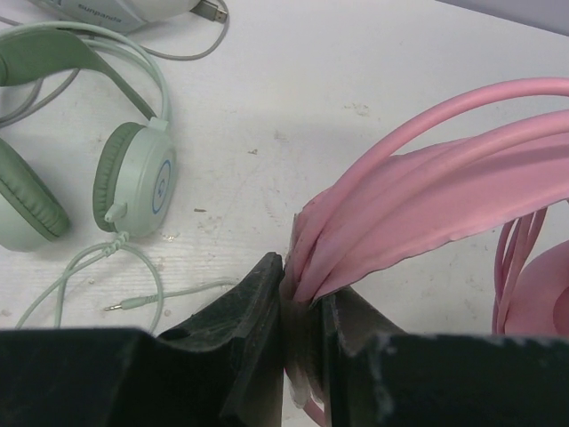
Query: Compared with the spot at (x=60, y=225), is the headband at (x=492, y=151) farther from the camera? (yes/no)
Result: No.
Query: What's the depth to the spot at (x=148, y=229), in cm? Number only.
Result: 35.9
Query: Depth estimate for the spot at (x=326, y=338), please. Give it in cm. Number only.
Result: 7.5
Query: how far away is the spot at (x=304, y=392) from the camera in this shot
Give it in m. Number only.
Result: 0.117
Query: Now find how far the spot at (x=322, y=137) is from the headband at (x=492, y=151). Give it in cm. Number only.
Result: 39.6
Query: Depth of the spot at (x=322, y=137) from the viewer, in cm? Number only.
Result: 48.0
